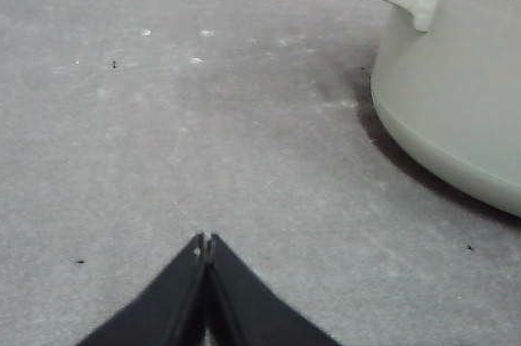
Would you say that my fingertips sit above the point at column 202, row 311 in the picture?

Yes.

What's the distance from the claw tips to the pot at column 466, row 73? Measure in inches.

Around 9.0 inches to the pot at column 466, row 73.

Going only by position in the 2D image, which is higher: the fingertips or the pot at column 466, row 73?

In the 2D image, the pot at column 466, row 73 appears higher than the fingertips.

